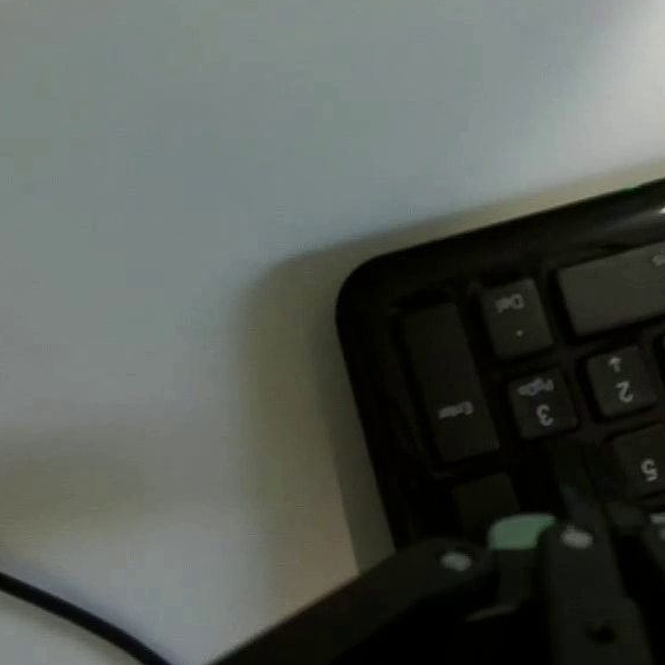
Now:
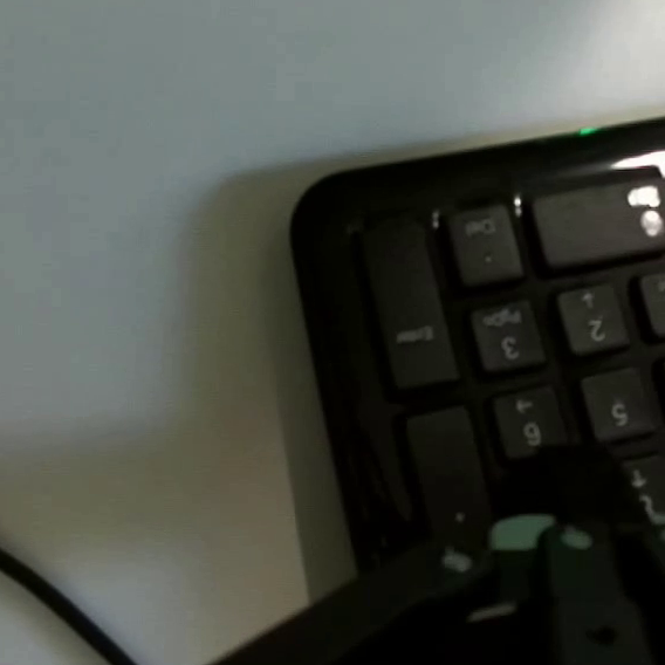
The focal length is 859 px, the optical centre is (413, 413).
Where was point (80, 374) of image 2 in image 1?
[156, 457]
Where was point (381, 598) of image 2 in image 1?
on the gripper
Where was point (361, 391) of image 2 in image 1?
[410, 464]
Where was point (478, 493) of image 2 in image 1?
hidden
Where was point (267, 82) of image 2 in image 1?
[304, 169]
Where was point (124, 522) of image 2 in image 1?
[207, 588]
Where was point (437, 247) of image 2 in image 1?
[471, 324]
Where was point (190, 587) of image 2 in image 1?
hidden
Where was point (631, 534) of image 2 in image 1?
on the gripper
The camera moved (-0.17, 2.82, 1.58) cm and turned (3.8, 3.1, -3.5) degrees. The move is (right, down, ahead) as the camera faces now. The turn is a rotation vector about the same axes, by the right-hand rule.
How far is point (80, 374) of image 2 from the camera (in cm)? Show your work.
Match in image 1: (156, 457)
Lens distortion: small
With the camera's turn undone = (156, 457) rotated by (-3.8, -3.1, 3.5) degrees = (99, 498)
Parallax in y = 498 - 374 = 124 px
Pixels from centre = 498 - 413 = 85 px
Depth = (focal length · move down - pixels from centre · move ahead) / parallax = (859 · 2.82 - 85 · 1.58) / 124 = (2422.38 - 134.3) / 124 = 2288.08 / 124 = 18.5 cm
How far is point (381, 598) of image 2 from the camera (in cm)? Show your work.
Match in image 1: it moves with the camera, so can't triangulate
Depth ≈ 11.1 cm
